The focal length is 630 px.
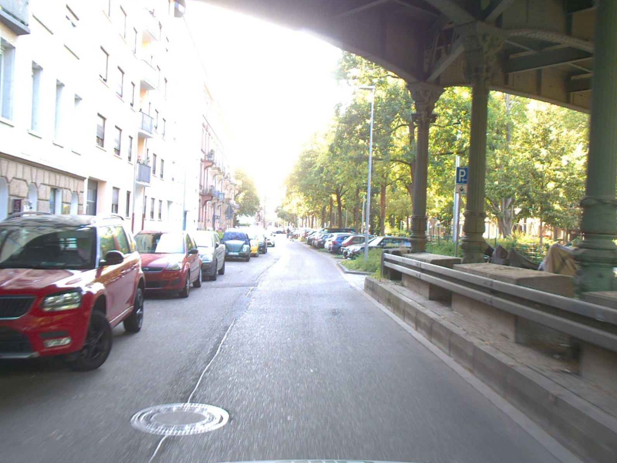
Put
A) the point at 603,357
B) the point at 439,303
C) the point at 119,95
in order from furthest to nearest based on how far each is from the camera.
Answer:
the point at 119,95
the point at 439,303
the point at 603,357

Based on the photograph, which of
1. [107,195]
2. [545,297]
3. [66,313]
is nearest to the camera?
[66,313]

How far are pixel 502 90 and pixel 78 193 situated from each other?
609 inches

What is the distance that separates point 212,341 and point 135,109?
27210mm

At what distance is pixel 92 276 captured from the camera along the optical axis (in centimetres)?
686

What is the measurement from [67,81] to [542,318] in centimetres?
1944

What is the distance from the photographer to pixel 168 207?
161 feet

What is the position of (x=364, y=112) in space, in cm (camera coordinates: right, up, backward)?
(249, 506, -2805)

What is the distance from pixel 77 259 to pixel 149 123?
29.4 metres

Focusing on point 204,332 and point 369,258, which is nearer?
point 204,332

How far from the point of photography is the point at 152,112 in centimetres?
3863

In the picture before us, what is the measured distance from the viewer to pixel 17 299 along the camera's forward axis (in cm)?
595

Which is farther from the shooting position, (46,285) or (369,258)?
(369,258)

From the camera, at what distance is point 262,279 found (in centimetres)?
2034

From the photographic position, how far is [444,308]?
9.99 meters

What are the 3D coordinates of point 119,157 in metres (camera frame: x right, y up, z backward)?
(-9.30, 3.47, -30.58)

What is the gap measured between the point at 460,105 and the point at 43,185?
17189mm

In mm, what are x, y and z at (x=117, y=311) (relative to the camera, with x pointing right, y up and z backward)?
(-2364, -946, -7723)

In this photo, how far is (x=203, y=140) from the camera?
2694 inches

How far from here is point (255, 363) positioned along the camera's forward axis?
7.29 meters

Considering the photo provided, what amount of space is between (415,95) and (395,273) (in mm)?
4089

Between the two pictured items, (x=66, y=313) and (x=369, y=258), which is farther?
(x=369, y=258)

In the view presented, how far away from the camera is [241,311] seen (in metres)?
12.1
